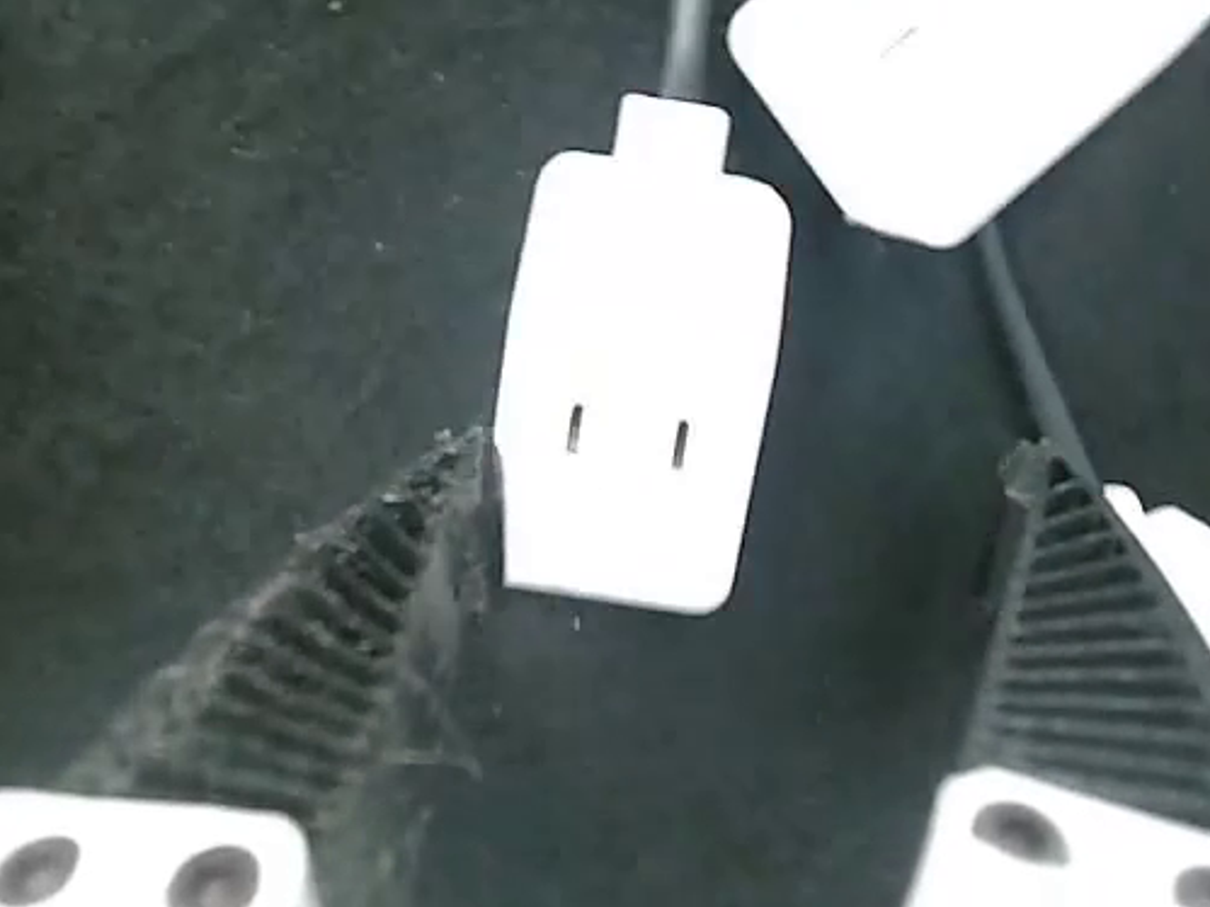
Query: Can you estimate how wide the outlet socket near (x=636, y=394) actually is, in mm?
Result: Roughly 30 mm.
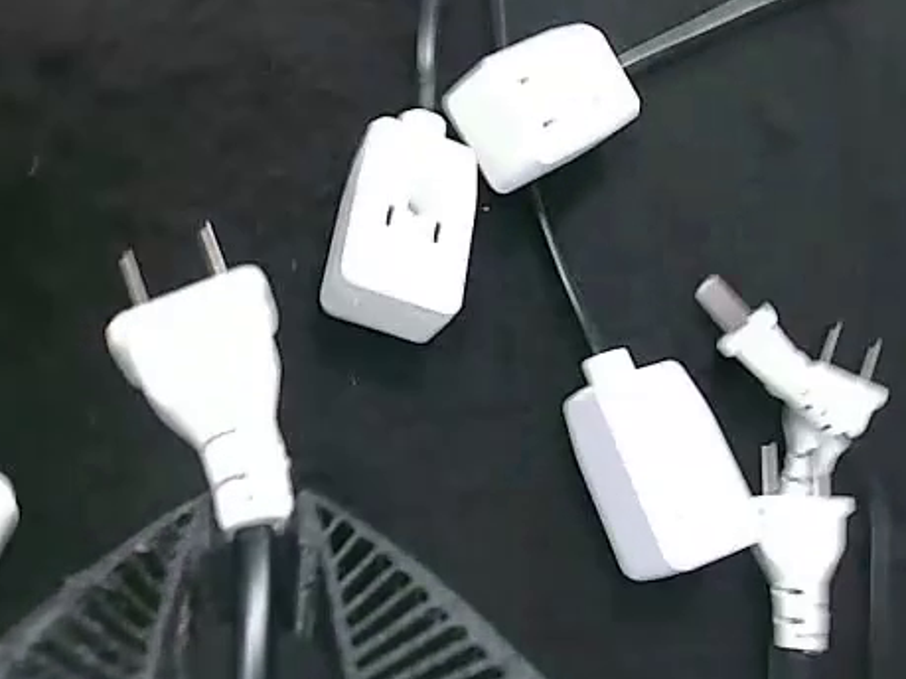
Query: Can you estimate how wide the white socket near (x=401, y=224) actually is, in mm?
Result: Roughly 31 mm.
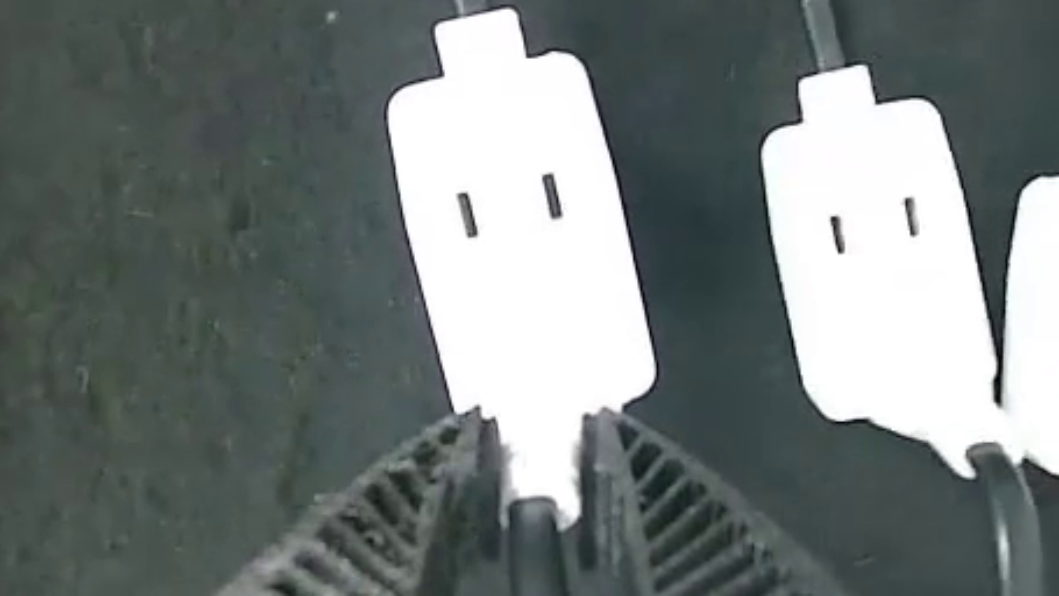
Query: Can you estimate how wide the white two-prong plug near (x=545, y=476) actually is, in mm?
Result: Roughly 28 mm.
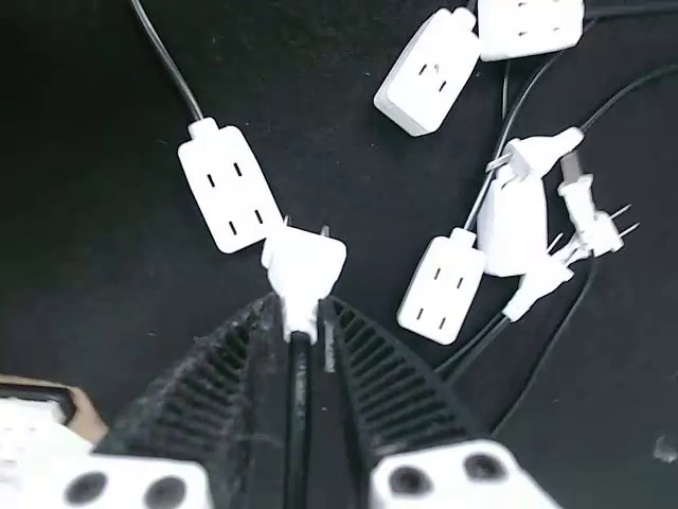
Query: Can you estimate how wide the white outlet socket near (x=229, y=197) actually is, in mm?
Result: Roughly 30 mm.
